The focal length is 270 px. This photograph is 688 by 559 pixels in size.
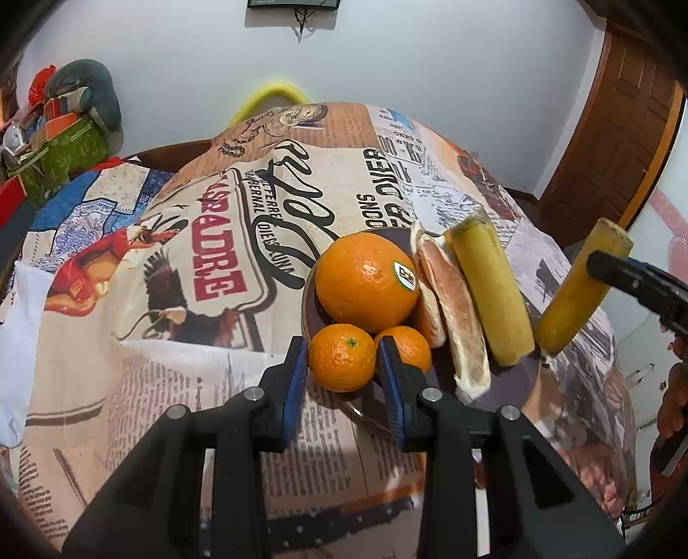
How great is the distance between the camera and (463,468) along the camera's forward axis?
47 mm

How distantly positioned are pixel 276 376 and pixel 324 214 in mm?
222

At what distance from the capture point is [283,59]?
0.902m

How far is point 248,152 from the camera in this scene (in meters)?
0.403

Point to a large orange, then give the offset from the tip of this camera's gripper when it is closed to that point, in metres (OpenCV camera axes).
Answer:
[365,281], offset (0.011, -0.032, 0.013)

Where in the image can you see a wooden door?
(619,142)

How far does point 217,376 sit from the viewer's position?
135 millimetres

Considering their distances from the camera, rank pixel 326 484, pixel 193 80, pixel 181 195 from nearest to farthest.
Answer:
pixel 326 484 → pixel 181 195 → pixel 193 80

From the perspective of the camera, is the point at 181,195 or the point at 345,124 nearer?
the point at 181,195

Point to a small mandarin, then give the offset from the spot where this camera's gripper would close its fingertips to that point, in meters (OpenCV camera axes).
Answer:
(408, 344), offset (0.035, 0.002, 0.010)

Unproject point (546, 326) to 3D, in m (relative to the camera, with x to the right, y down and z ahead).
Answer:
(0.149, 0.036, 0.152)

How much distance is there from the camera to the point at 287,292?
18.5 centimetres

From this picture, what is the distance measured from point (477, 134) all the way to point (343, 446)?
6.003 feet

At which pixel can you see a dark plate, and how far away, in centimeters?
[511, 378], 15.7 centimeters

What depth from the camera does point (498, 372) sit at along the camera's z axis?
0.541ft

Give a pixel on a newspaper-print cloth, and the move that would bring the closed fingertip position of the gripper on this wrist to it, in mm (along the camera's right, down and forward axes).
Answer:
[206, 266], offset (-108, -43, 57)

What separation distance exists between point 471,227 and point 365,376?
0.381 ft

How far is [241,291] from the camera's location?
0.177m

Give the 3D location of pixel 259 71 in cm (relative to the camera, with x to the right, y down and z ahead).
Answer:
(-40.6, -97.1, 91.6)

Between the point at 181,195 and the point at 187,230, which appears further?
the point at 181,195

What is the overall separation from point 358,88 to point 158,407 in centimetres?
143.4

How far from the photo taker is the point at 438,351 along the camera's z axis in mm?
175
